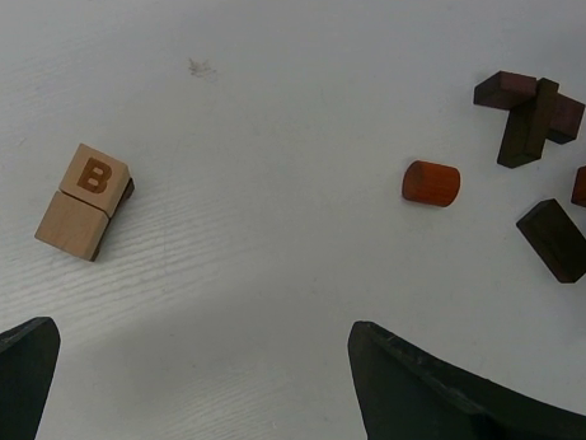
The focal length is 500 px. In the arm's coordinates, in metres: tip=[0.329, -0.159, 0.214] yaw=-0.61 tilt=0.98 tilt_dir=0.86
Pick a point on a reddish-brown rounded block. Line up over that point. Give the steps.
Reddish-brown rounded block: at (431, 183)
Going straight down, the gripper lands at: (171, 323)
Gap right in the image ≈ 0.176 m
Gap up in the image ≈ 0.096 m
Image right, in the arm's axes = (cos(yaw), sin(yaw)) = (cos(-0.61), sin(-0.61)) = (0.820, -0.573)
Image up, in the arm's axes = (-sin(yaw), cos(yaw)) = (0.573, 0.820)
Move = gap right × image right + gap up × image up = 0.176 × (0.820, -0.573) + 0.096 × (0.573, 0.820) = (0.199, -0.022) m
Target = tip + move = (0.329, -0.159) + (0.199, -0.022) = (0.528, -0.181) m
Distance to move = √(0.199² + (-0.022)²) = 0.200 m
Lined up before moving (within 0.02 m)? 0.200 ≥ 0.02, so no
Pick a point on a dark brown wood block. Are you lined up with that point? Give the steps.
Dark brown wood block: at (547, 226)
Going straight down, the gripper lands at: (171, 323)
Gap right in the image ≈ 0.275 m
Gap up in the image ≈ 0.071 m
Image right, in the arm's axes = (cos(yaw), sin(yaw)) = (cos(-0.61), sin(-0.61)) = (0.820, -0.573)
Image up, in the arm's axes = (-sin(yaw), cos(yaw)) = (0.573, 0.820)
Move = gap right × image right + gap up × image up = 0.275 × (0.820, -0.573) + 0.071 × (0.573, 0.820) = (0.266, -0.099) m
Target = tip + move = (0.329, -0.159) + (0.266, -0.099) = (0.595, -0.258) m
Distance to move = √(0.266² + (-0.099)²) = 0.284 m
Lined up (within 0.02 m)? 0.284 ≥ 0.02, so no
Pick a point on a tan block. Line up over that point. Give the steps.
Tan block: at (97, 177)
Going straight down, the gripper lands at: (171, 323)
Gap right in the image ≈ -0.046 m
Gap up in the image ≈ 0.084 m
Image right, in the arm's axes = (cos(yaw), sin(yaw)) = (cos(-0.61), sin(-0.61)) = (0.820, -0.573)
Image up, in the arm's axes = (-sin(yaw), cos(yaw)) = (0.573, 0.820)
Move = gap right × image right + gap up × image up = -0.046 × (0.820, -0.573) + 0.084 × (0.573, 0.820) = (0.010, 0.095) m
Target = tip + move = (0.329, -0.159) + (0.010, 0.095) = (0.339, -0.064) m
Distance to move = √(0.010² + 0.095²) = 0.096 m
Lined up before moving (within 0.02 m)? 0.096 ≥ 0.02, so no
